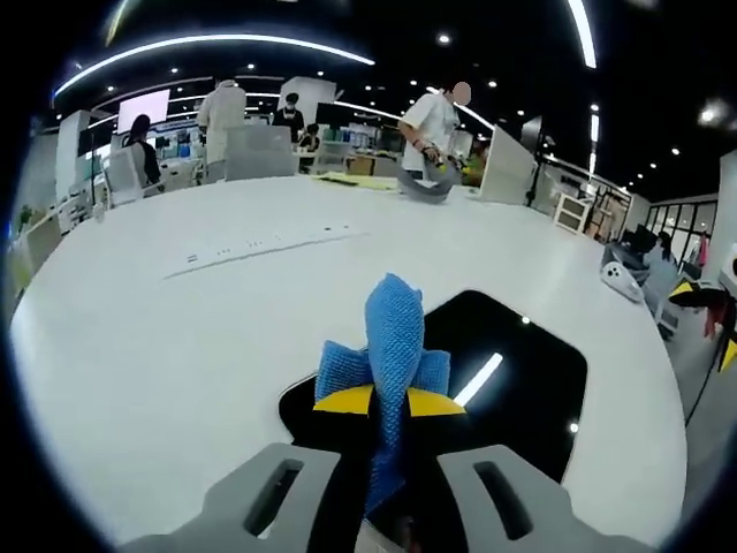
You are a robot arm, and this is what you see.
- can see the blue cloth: true
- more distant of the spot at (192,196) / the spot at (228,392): spot at (192,196)
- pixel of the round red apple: round red apple not visible
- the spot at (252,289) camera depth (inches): 7.9
